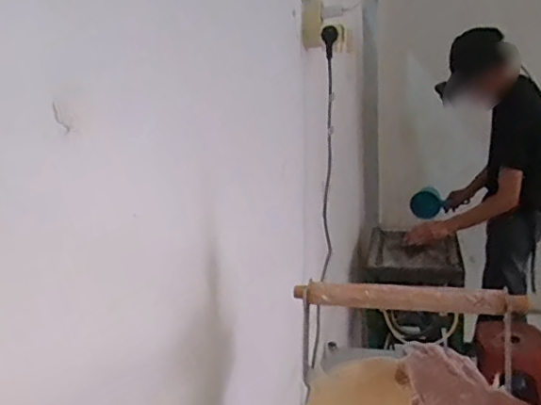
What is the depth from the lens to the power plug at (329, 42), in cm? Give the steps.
Edge pixels: (323, 27), (331, 58)
Real size across the line of sight ≈ 6.9 cm
Size in pixels = √((331 - 323)² + (58 - 27)²) = 32 px
Focal length ≈ 540 px
Distance = focal length × real size / size in pixels = 540 × 6.9 / 32 = 116.4 cm
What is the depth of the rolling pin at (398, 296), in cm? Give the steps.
Edge pixels: (292, 293), (531, 304)
Real size across the line of sight ≈ 28.5 cm
Size in pixels = √((531 - 292)² + (304 - 293)²) = 239 px
Distance = focal length × real size / size in pixels = 540 × 28.5 / 239 = 64.4 cm
